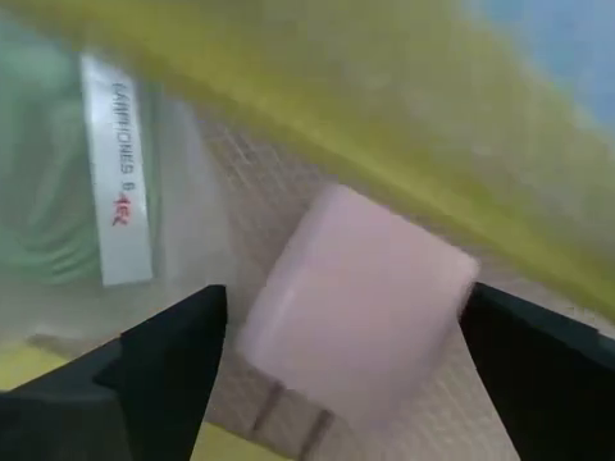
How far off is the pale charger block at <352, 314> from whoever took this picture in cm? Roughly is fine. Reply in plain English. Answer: About 9 cm from the camera.
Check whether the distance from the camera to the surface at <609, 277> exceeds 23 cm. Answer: no
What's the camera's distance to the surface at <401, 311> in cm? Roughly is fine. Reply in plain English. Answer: It's roughly 9 cm from the lens.
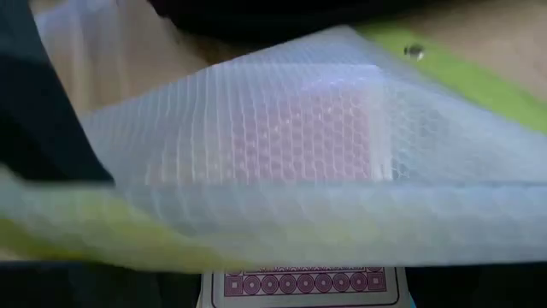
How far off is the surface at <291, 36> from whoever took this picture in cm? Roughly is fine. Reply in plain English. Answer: About 21 cm from the camera.
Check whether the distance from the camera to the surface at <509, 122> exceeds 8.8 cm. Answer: yes
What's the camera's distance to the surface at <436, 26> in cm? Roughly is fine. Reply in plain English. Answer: It's roughly 20 cm from the lens.
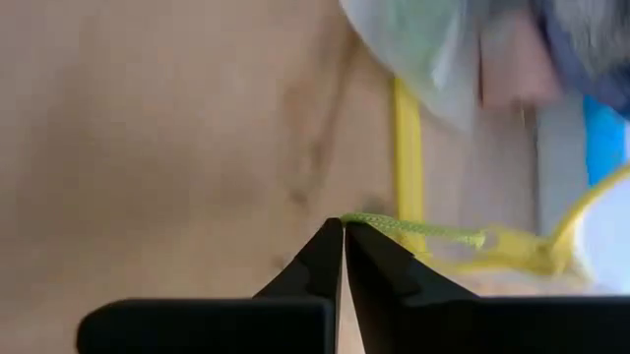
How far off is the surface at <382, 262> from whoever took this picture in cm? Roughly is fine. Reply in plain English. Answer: About 7 cm from the camera.
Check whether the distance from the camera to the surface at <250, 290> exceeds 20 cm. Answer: no
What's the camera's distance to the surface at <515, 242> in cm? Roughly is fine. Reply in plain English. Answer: It's roughly 18 cm from the lens.
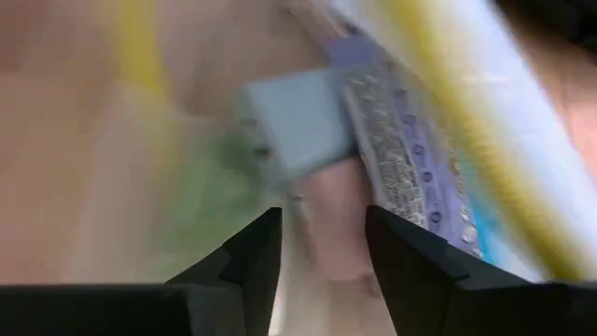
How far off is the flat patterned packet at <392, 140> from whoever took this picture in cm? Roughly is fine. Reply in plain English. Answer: About 11 cm from the camera.
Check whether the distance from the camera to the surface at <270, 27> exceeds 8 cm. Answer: yes
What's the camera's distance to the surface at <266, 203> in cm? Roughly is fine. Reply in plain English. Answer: It's roughly 13 cm from the lens.
